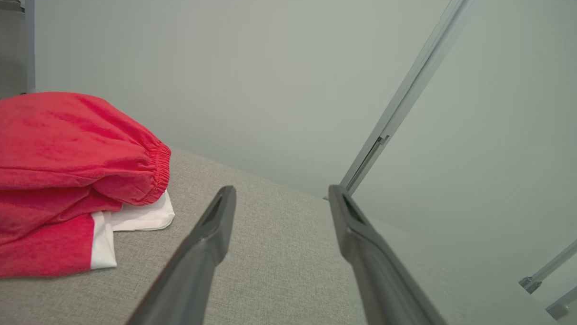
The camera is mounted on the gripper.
distance from camera to pixel (224, 102): 647 millimetres
pixel (354, 85) depth from viewpoint: 639 millimetres
camera range to pixel (386, 79): 635 millimetres
distance between pixel (386, 79) and pixel (354, 85): 89 millimetres
